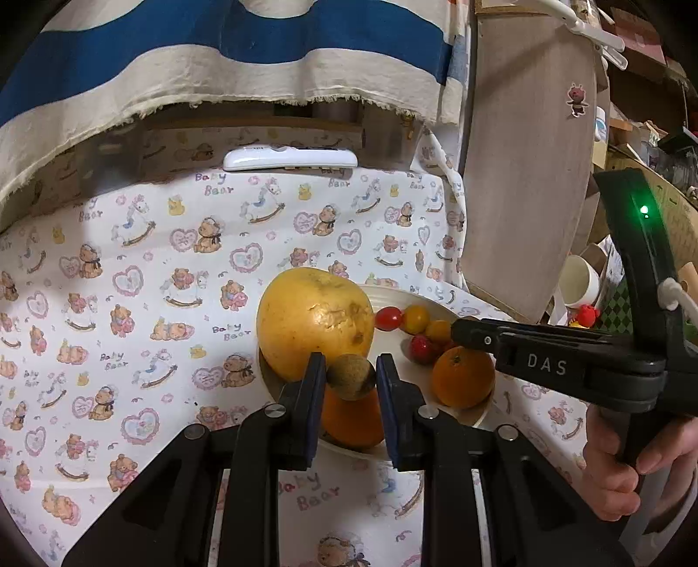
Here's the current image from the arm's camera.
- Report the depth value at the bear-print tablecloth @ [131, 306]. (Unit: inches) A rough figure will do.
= 8
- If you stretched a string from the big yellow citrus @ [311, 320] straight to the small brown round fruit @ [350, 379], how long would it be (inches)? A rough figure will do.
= 2
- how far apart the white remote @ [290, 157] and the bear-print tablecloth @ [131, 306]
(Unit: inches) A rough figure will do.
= 9
